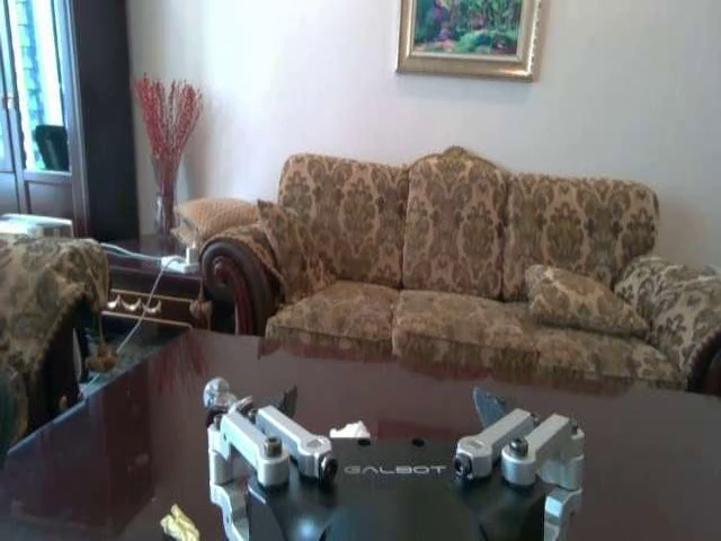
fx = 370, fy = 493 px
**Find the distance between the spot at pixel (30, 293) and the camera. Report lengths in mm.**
That's 1105 mm.

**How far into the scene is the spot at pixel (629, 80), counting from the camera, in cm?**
It's about 211.1 cm away.

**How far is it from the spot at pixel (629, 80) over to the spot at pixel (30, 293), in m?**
roughly 2.885 m

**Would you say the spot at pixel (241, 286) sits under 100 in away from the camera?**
Yes

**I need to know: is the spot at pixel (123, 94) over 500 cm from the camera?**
No

